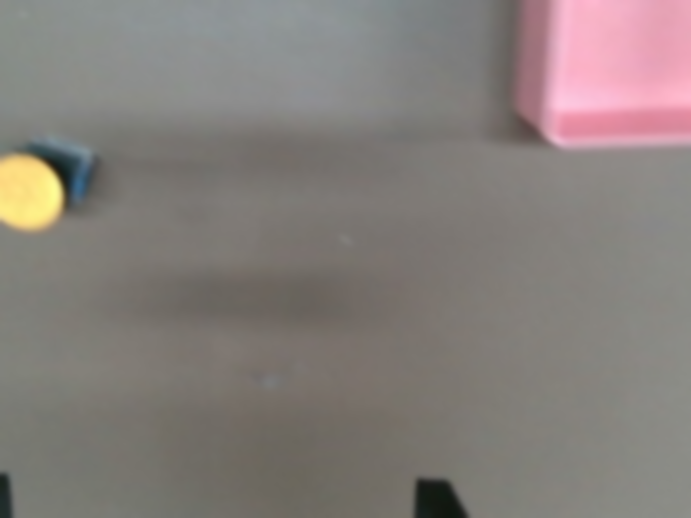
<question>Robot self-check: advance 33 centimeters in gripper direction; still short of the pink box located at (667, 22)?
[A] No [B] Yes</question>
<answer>A</answer>
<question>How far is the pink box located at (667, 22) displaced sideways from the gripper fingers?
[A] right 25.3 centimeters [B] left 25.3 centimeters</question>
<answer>A</answer>
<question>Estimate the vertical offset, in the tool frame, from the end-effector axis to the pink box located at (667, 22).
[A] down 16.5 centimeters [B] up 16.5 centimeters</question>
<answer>B</answer>
